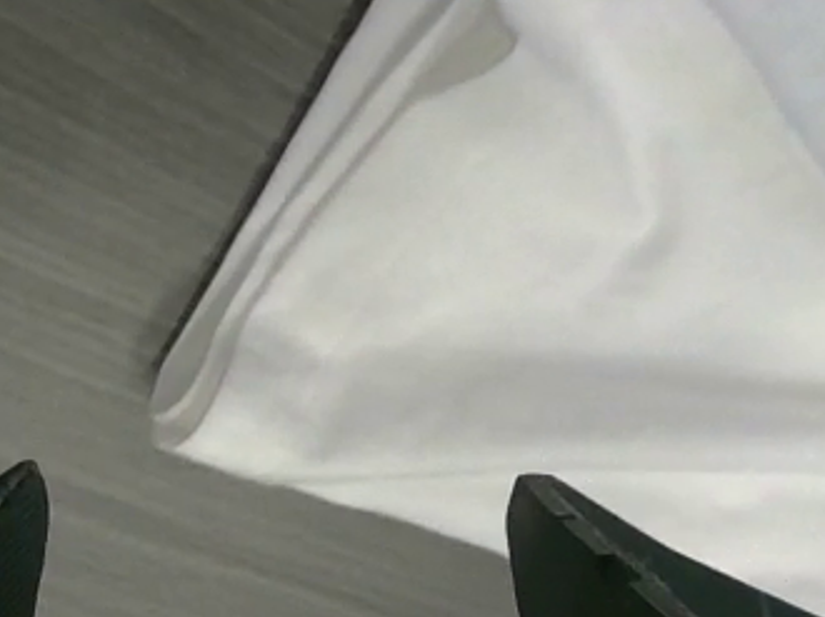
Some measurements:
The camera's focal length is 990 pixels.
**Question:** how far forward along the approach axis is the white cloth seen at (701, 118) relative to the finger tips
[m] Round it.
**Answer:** Ignoring sideways offset, the white cloth seen at (701, 118) is ahead of the fingertips along the approach axis by 0.10 metres.

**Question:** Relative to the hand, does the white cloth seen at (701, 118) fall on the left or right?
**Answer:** In this image, the white cloth seen at (701, 118) sits on the gripper's right.

